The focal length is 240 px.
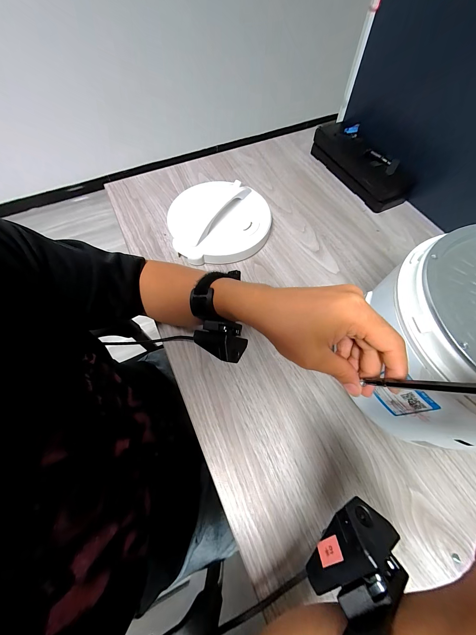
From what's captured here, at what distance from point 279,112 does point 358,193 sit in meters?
0.372

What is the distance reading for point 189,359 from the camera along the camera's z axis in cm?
36.4

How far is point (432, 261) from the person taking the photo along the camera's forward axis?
0.218m

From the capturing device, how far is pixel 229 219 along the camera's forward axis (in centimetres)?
44.8

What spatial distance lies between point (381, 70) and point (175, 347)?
64.6 cm

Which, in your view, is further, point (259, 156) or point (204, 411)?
point (259, 156)

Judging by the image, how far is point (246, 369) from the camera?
14.19 inches

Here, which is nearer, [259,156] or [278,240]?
[278,240]

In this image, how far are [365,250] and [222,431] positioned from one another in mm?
417

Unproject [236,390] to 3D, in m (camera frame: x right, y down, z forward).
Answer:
(-0.002, 0.105, 0.348)

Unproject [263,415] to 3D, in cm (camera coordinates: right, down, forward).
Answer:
(3.4, 13.6, 33.6)

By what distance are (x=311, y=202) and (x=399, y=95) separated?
0.878 ft

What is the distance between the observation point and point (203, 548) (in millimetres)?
408

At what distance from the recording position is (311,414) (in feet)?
1.114

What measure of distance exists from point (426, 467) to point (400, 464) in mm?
34

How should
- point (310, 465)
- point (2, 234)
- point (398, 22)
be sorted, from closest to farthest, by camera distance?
point (2, 234) < point (310, 465) < point (398, 22)

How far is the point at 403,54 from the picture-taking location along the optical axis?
435mm

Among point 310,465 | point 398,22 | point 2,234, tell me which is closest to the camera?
point 2,234

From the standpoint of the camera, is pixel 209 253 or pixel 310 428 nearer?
pixel 310 428

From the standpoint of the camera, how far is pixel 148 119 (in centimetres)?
42.0

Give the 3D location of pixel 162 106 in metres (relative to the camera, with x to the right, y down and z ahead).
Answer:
(-0.127, -0.354, 0.387)

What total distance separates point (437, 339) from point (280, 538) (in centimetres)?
27.3

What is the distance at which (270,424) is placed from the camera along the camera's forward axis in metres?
0.332
